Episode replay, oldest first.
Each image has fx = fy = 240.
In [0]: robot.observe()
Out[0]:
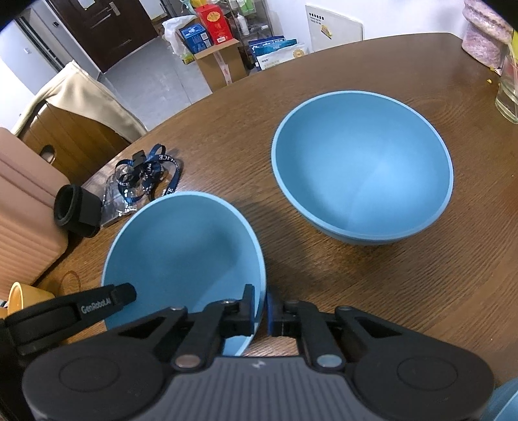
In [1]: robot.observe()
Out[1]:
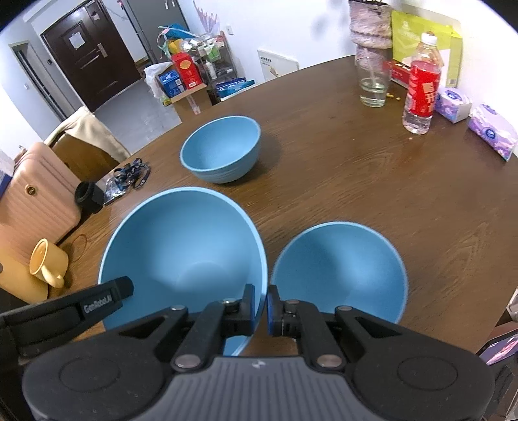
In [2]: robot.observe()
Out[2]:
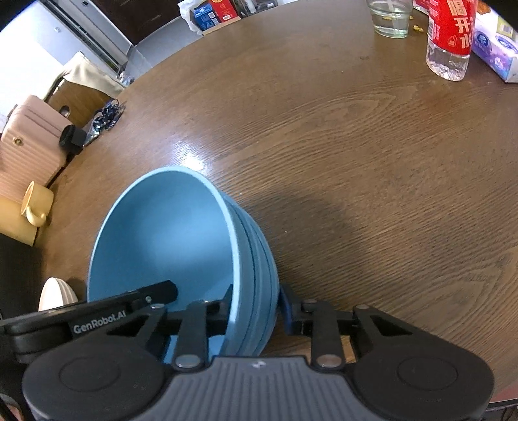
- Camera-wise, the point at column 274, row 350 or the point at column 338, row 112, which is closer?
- That would be the point at column 274, row 350.
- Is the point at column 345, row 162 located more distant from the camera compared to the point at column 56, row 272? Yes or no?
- No.
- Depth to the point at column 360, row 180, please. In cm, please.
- It's about 20.8 cm away.
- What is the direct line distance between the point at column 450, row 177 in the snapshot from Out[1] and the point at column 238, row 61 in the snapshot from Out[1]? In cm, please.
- Best guess: 190.0 cm.
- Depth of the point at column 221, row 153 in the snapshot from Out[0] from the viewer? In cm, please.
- I'd say 28.5 cm.
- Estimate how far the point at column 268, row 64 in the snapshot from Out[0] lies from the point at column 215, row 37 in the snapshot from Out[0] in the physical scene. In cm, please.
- Straight line: 42.8 cm.
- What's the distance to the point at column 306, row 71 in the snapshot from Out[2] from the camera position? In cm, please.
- I'd estimate 27.3 cm.
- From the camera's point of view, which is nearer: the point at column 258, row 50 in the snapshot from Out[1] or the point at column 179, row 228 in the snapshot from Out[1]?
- The point at column 179, row 228 in the snapshot from Out[1] is the nearer one.
